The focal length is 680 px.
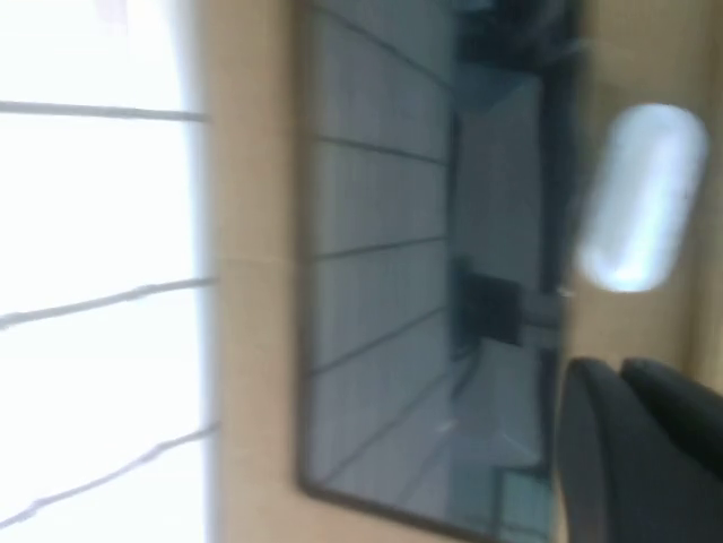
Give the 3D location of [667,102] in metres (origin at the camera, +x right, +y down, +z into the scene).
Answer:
(0.064, -0.036, 0.140)

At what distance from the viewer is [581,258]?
152 mm

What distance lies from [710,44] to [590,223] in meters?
0.042

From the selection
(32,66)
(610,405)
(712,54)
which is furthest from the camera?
(32,66)

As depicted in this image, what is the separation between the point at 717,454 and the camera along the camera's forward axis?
85 mm

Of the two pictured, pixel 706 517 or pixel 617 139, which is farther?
pixel 617 139

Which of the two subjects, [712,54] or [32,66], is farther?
[32,66]

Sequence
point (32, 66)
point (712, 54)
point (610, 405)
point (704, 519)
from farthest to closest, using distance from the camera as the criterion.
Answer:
point (32, 66), point (712, 54), point (610, 405), point (704, 519)

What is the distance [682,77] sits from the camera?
0.138 m

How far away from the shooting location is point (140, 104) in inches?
7.64

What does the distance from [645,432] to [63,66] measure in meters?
0.161

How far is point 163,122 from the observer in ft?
0.651

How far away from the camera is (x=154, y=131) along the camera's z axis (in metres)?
0.197

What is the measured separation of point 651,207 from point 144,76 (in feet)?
0.449

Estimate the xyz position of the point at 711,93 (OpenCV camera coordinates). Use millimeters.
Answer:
(72, -37, 138)

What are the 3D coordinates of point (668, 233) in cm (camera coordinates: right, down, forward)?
(6.8, -1.0, 14.8)

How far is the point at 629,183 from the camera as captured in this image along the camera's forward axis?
0.148 m

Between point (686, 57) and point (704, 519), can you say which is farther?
point (686, 57)

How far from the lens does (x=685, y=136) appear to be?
143 millimetres

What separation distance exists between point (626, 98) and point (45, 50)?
13.8 centimetres

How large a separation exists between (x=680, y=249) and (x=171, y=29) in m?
0.147

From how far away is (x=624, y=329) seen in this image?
15.0 centimetres
